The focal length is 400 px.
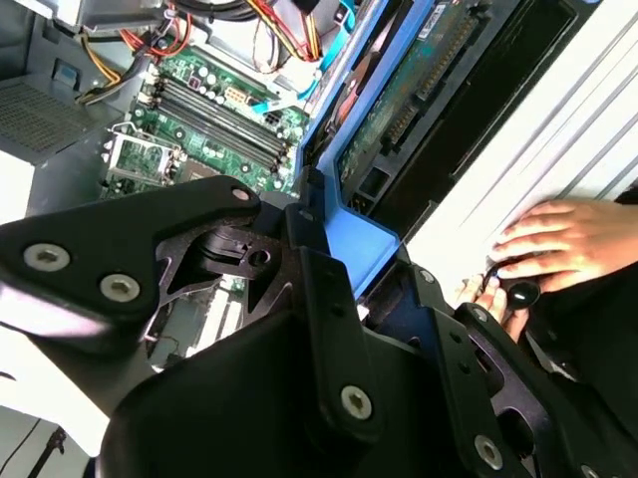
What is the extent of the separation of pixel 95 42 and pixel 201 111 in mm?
116

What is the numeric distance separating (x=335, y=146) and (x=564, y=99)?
357mm

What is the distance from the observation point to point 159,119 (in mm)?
397

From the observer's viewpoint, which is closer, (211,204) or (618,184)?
(211,204)

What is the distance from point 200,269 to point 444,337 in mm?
65

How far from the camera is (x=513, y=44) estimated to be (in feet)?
0.36

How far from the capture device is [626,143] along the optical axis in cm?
42.4

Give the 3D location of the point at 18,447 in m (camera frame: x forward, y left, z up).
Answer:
(1.146, 0.878, -0.619)

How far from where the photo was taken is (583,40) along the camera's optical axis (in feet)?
1.23

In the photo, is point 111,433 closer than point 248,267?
Yes

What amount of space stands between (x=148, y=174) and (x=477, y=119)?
384mm

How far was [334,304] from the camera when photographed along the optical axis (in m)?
0.08

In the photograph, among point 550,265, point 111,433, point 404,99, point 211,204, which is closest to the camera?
point 111,433

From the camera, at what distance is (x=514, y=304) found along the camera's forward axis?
0.47m

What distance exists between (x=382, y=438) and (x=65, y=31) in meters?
0.45

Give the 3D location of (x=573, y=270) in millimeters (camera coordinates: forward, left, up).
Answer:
(449, -295, -38)

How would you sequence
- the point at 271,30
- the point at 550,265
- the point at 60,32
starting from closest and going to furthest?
the point at 271,30 → the point at 60,32 → the point at 550,265

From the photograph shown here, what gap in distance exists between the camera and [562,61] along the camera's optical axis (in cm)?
38.5

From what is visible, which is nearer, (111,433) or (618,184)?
(111,433)

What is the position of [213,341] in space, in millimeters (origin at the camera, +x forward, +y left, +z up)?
(433, 114, -115)

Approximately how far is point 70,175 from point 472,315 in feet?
1.17

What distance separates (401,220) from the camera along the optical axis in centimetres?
13.9

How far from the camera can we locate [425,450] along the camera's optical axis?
7.1 centimetres
